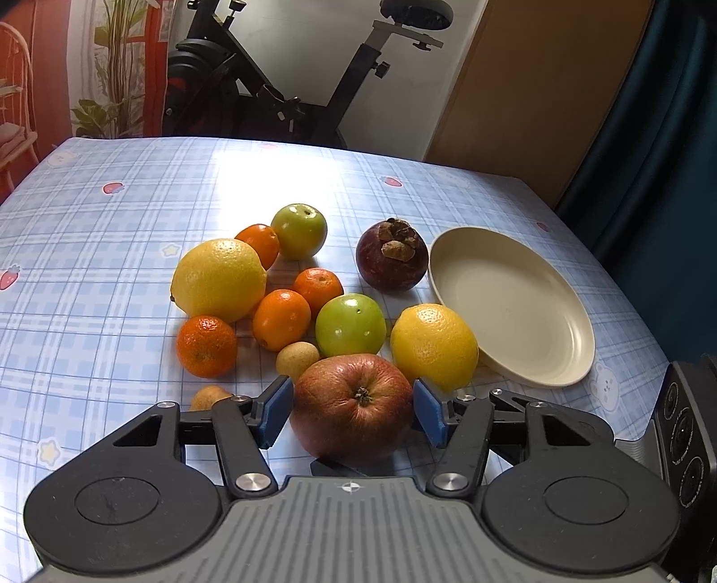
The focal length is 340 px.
Give me the range from the camera to the spot at x=87, y=186. Answer in mm.
Answer: 281
Give me the range from the camera to the spot at x=598, y=299. Answer in mm.
Answer: 384
Give me the range from the camera to the spot at x=442, y=324. Answer in mm.
Answer: 210
